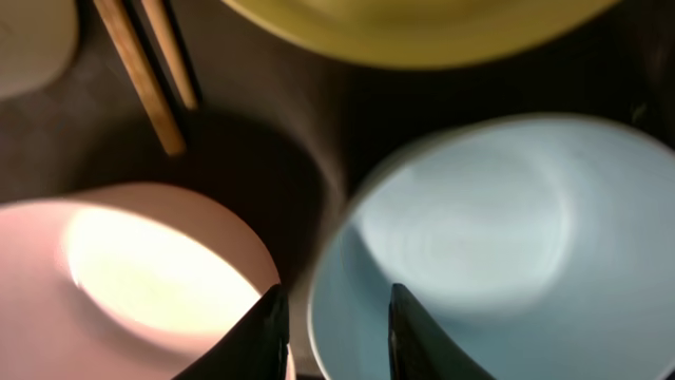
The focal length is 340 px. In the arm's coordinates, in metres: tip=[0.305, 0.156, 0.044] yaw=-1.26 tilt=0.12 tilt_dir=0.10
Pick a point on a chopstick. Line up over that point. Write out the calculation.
Chopstick: at (155, 106)
Where the gripper would land: (331, 244)
Error right in the picture: about -0.064 m
Error up in the picture: about 0.052 m
Picture right, in the arm's axes = (cos(yaw), sin(yaw)) = (cos(-1.26), sin(-1.26)) = (0.306, -0.952)
Picture up, in the arm's axes = (-sin(yaw), cos(yaw)) = (0.952, 0.306)
Move = error right * picture right + error up * picture up = -0.064 * (0.306, -0.952) + 0.052 * (0.952, 0.306) = (0.030, 0.077) m
Goal = tip + move = (0.305, 0.156) + (0.030, 0.077) = (0.335, 0.233) m
Length of the move = sqrt(0.030^2 + 0.077^2) = 0.083 m
Lined up already (within 0.02 m)? 0.083 >= 0.02, so no
